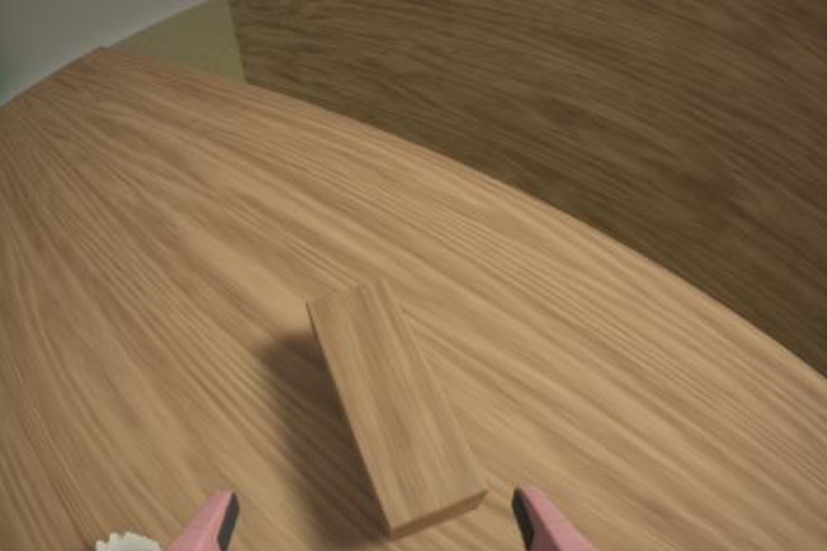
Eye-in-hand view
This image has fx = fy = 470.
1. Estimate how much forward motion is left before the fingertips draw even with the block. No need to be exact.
53 millimeters
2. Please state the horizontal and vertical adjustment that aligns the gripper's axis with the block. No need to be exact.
right by 9 millimeters, then up by 2 millimeters
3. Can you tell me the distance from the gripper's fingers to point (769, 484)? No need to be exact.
226 millimeters
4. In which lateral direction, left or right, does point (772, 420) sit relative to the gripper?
right
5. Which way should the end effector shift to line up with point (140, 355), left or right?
left
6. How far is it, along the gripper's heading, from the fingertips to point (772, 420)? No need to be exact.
55 millimeters
